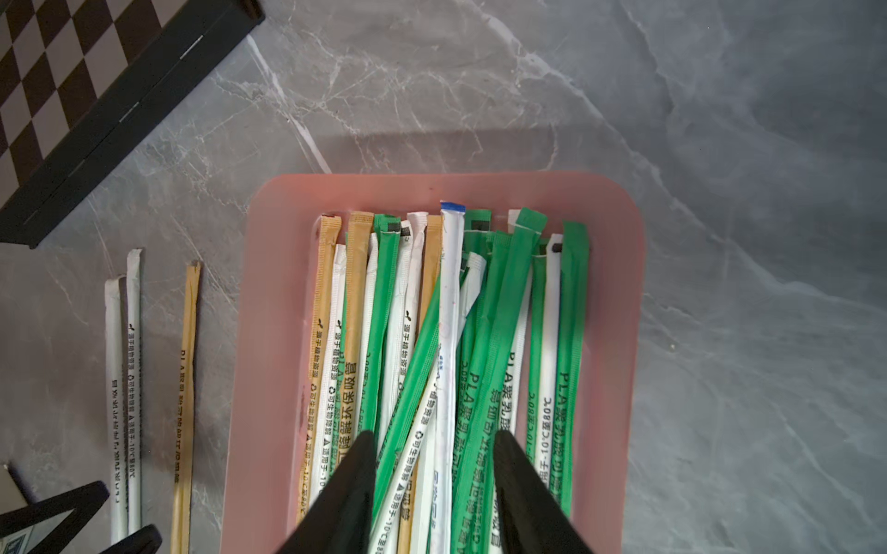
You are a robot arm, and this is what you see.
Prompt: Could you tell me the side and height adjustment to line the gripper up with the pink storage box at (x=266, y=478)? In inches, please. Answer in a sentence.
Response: In its own frame, the gripper should go toward the pink storage box at (x=266, y=478) by 4.1 in to the left and 4.0 in down.

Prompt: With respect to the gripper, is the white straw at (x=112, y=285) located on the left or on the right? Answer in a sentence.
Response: Horizontally, the white straw at (x=112, y=285) is offset from the gripper to the left.

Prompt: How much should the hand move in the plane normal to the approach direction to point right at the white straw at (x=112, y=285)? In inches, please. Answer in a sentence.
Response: The alignment correction needed for the white straw at (x=112, y=285) in the gripper frame is 10.6 in to the left and 1.4 in down.

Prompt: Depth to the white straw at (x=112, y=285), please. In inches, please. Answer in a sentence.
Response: From the lens, the white straw at (x=112, y=285) is about 10.1 in away.

